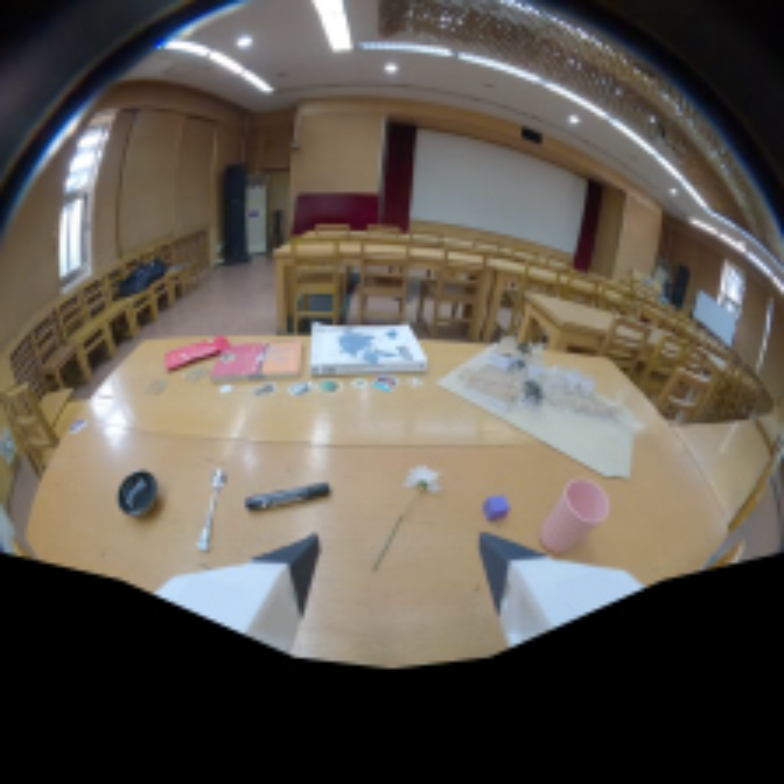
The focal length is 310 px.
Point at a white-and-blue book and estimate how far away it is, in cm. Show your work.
Location: (369, 348)
Edges: (313, 348), (421, 348)
Size in pixels = 421 − 313 = 108 px
Physical size ≈ 27.8 cm
Depth = focal length × physical size / size in pixels = 310 × 27.8 / 108 = 79.8 cm
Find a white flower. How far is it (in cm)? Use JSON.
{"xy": [418, 481], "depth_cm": 47.3}
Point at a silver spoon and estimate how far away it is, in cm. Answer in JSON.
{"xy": [211, 505], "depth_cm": 39.3}
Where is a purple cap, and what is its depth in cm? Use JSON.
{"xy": [498, 509], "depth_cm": 41.8}
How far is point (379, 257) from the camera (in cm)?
207.0
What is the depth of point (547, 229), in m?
5.954
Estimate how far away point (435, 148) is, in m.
4.987
